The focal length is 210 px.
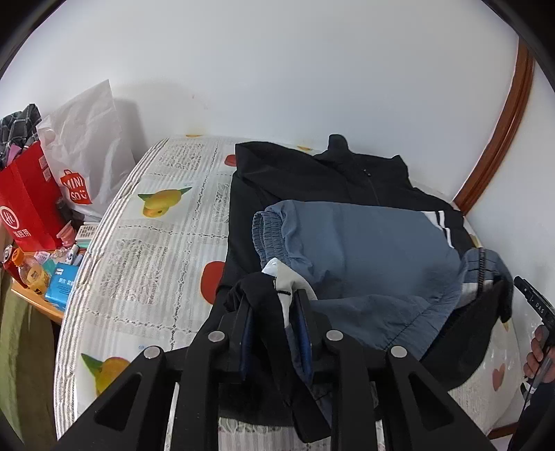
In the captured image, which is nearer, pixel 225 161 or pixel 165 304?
pixel 165 304

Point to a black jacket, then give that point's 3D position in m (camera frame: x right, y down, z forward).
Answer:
(312, 180), at (0.067, -0.099, 0.347)

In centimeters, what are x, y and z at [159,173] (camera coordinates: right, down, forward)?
(-18.4, -10.7, 30.3)

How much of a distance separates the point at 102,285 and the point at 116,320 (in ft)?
0.156

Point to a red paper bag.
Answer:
(28,205)

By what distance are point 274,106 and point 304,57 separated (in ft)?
0.405

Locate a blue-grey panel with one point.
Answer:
(354, 243)

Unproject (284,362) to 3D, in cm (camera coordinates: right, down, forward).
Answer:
(0.6, 6.1, 9.5)

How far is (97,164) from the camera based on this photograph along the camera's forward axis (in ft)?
1.036

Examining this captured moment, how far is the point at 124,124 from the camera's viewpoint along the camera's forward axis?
339 millimetres

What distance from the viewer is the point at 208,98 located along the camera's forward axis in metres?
0.350

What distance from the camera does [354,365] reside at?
6.0 cm

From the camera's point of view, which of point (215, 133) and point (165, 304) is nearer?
point (165, 304)

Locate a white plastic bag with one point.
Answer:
[87, 139]

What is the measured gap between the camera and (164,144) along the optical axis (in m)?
0.364

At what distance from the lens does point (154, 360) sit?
60mm

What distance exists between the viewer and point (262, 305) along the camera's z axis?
106 mm

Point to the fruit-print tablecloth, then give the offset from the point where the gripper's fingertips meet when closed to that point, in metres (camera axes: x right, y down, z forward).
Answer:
(156, 250), offset (-0.133, -0.023, 0.090)

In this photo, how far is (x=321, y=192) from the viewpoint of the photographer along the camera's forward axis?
13.12 inches

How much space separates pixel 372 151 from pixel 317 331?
0.503 m

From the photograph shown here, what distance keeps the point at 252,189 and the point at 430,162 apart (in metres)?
0.535

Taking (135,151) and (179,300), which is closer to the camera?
(179,300)
